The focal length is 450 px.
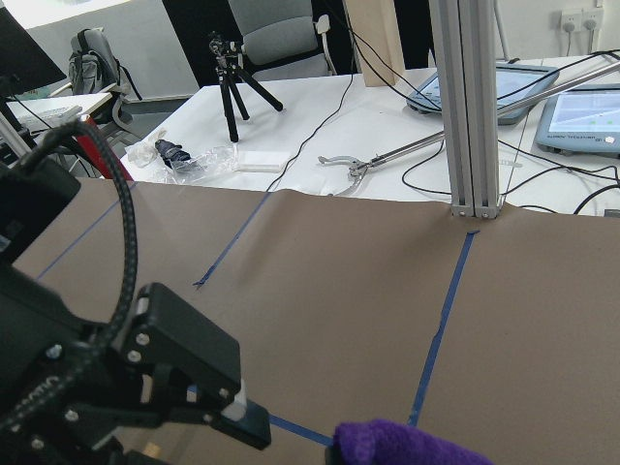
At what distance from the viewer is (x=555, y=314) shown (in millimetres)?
528

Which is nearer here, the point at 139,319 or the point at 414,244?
the point at 139,319

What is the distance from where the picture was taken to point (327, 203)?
2.667 feet

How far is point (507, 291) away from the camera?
0.57 metres

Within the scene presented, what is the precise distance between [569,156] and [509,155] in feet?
0.35

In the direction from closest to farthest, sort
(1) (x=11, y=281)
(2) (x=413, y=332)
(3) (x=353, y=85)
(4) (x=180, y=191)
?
(1) (x=11, y=281) → (2) (x=413, y=332) → (4) (x=180, y=191) → (3) (x=353, y=85)

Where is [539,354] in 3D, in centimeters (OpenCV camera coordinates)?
(25.5, 13.8, 50.0)

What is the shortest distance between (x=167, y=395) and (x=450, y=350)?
1.263 ft

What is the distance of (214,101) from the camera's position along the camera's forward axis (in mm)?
1609

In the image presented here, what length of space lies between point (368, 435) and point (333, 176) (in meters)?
0.88

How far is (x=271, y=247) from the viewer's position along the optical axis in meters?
0.77

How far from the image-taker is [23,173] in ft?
0.72

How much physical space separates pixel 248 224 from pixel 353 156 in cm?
37.5

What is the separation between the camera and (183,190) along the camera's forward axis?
1006 millimetres

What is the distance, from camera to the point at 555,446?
0.43 meters

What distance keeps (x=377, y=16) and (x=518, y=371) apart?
99.2 centimetres

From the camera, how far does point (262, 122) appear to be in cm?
137.3

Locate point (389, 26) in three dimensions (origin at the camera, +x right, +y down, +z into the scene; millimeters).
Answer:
(212, -550, 1205)

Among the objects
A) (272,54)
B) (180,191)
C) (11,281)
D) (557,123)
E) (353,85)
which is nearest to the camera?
(11,281)

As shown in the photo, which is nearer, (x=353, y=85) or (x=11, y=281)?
(x=11, y=281)

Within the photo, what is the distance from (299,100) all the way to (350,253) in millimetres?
840

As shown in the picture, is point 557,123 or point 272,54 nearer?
point 557,123

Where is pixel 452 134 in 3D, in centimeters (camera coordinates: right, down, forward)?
(18.6, -12.7, 58.9)
